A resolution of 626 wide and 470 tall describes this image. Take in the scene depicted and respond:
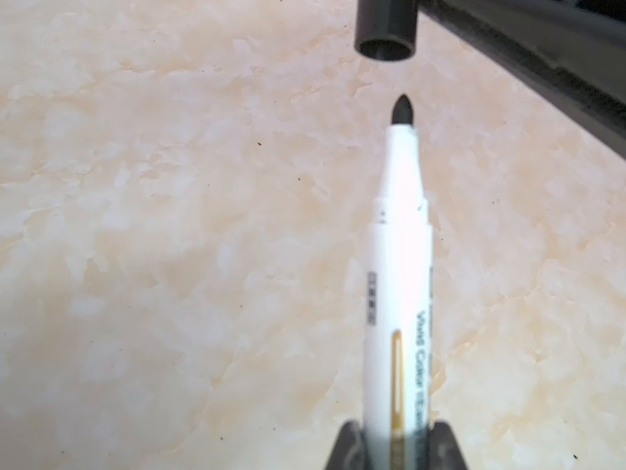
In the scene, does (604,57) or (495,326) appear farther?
(495,326)

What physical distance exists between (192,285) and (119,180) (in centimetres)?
8.3

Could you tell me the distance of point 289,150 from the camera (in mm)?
354

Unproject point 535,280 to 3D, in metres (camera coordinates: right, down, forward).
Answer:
(0.172, 0.033, 0.338)

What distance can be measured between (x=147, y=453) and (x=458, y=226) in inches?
9.31

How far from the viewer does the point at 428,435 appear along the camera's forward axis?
0.087 meters

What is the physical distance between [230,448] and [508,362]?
180 mm

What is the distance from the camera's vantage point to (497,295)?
32.9 centimetres

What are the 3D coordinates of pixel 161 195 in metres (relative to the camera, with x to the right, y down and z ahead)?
(-0.095, -0.026, 0.325)

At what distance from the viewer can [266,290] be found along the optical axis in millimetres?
308

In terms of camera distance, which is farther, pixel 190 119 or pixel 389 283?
pixel 190 119

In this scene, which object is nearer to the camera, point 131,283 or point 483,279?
point 131,283

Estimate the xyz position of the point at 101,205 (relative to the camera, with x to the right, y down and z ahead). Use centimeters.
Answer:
(-12.7, -1.9, 31.7)

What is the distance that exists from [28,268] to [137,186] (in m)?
0.071

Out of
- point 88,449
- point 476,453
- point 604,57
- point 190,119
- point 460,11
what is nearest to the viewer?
point 604,57

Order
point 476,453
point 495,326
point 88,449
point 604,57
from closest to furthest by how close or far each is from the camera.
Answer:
point 604,57 < point 88,449 < point 476,453 < point 495,326

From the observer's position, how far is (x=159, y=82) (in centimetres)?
36.2

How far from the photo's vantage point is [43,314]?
0.942 ft

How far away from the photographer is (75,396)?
27.3cm

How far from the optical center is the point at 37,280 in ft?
0.964

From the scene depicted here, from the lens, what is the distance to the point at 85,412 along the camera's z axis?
0.887 ft

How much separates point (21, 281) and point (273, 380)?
0.484 ft

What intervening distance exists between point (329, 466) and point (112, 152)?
0.295 meters
